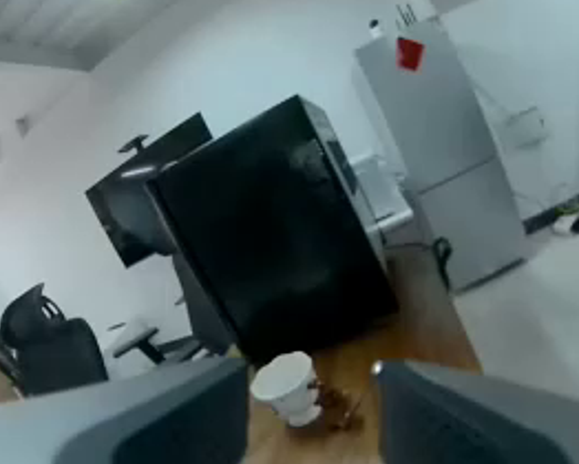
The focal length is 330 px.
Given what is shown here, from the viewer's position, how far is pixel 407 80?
151.5cm

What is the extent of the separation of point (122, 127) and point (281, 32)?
154.8 cm

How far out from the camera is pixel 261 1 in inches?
80.29

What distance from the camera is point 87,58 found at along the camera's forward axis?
2514 mm

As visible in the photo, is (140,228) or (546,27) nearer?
(546,27)

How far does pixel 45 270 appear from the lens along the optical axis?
335.2cm

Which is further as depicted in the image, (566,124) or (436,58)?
(566,124)

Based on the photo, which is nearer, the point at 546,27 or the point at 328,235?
the point at 328,235

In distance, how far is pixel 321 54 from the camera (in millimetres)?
2047

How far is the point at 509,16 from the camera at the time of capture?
5.077ft

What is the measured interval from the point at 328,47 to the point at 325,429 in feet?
7.217

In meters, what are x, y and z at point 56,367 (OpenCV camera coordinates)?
(-0.742, 0.441, 0.919)

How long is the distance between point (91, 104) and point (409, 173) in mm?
2729

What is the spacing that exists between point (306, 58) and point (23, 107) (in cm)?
285.0

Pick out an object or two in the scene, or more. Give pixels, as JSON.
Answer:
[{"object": "cup", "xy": [286, 387]}]

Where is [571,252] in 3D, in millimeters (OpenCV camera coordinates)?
(1577, 149, 1512)

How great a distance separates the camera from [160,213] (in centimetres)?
67.6

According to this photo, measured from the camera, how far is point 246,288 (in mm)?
676
